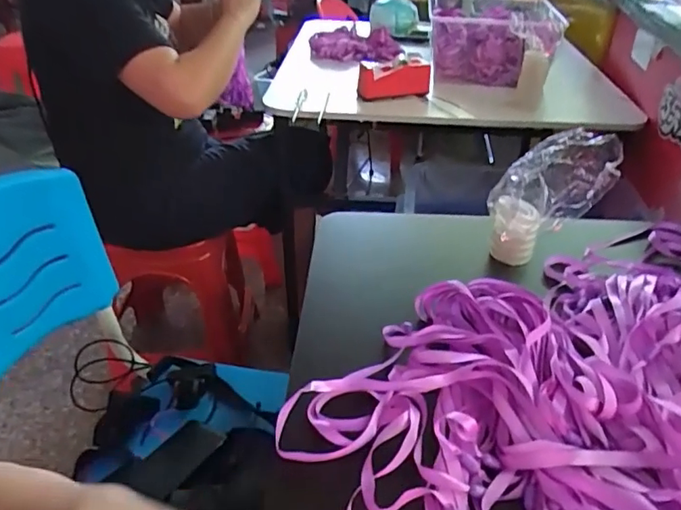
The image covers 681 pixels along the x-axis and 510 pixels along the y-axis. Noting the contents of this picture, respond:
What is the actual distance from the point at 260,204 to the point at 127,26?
49.6 cm

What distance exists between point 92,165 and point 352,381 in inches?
43.54

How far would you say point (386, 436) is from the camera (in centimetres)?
39.4

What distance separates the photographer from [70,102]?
1.223 m

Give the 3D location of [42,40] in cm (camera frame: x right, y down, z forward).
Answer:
(-61.8, -44.7, 116.3)

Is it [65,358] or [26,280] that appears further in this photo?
[65,358]

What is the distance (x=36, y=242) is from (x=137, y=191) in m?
0.643

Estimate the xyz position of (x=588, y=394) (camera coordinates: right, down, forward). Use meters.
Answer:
(0.182, 0.103, 0.377)

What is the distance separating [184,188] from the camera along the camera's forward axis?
1.341 m

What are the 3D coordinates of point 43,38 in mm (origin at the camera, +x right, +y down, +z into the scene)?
(-615, -452, 1161)

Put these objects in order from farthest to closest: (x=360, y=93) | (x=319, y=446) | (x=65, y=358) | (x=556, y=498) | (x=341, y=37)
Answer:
(x=65, y=358) → (x=341, y=37) → (x=360, y=93) → (x=319, y=446) → (x=556, y=498)

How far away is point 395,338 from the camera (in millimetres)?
482

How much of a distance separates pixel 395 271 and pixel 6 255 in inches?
19.76

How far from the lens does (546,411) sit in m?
0.386

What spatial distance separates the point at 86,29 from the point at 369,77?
57.2cm

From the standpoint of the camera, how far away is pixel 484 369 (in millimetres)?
419

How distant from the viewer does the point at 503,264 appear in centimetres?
60.3

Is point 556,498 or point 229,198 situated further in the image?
point 229,198

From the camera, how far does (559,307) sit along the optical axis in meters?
0.523

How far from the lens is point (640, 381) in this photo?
1.322 ft

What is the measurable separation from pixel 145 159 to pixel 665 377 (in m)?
1.169

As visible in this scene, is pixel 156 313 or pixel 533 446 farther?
pixel 156 313

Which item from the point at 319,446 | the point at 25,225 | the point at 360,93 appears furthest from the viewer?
the point at 360,93
